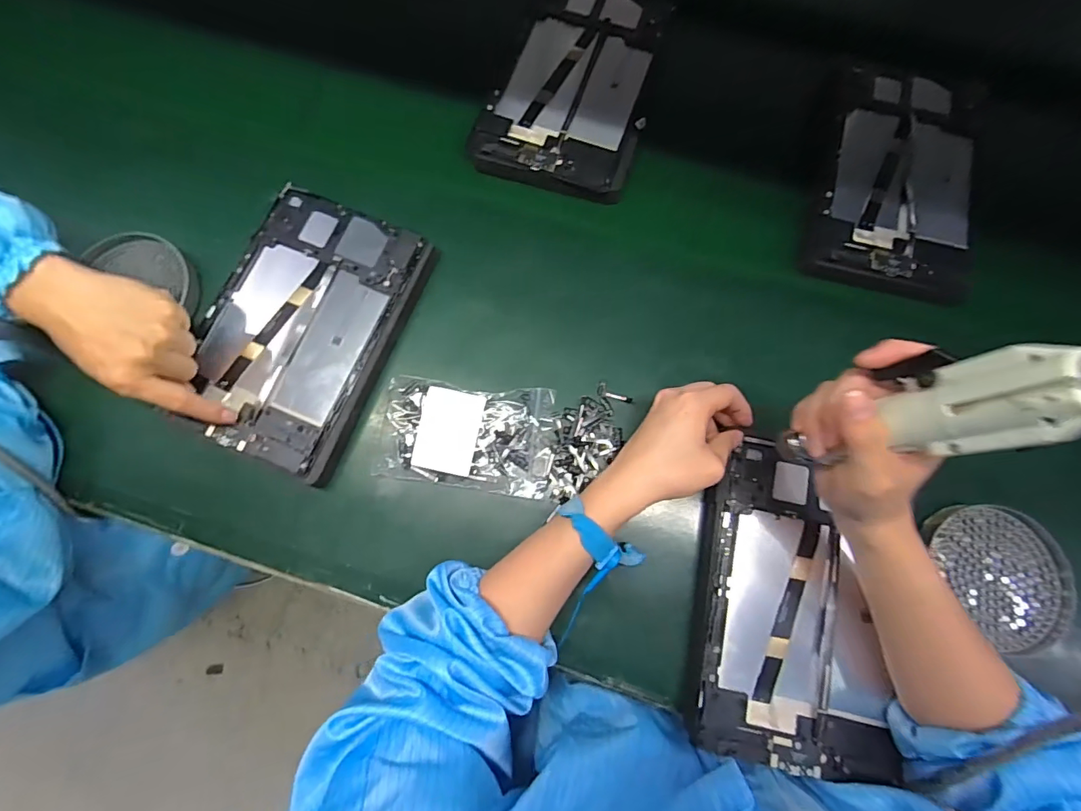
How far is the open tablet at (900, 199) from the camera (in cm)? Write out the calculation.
Endpoints: (910, 73), (878, 291)
True size ≈ 21.8 cm
Apparent size = √((910 − 878)² + (291 − 73)²) = 220 px
Focal length ≈ 490 px
Depth = focal length × true size / apparent size = 490 × 21.8 / 220 = 48.6 cm
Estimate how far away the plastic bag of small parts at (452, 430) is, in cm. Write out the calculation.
Endpoints: (377, 441), (551, 461)
True size ≈ 15.5 cm
Apparent size = √((551 − 377)² + (461 − 441)²) = 175 px
Depth = focal length × true size / apparent size = 490 × 15.5 / 175 = 43.4 cm
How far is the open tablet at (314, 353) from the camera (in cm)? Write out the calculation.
Endpoints: (361, 212), (243, 454)
True size ≈ 24.5 cm
Apparent size = √((361 − 243)² + (454 − 212)²) = 269 px
Depth = focal length × true size / apparent size = 490 × 24.5 / 269 = 44.6 cm
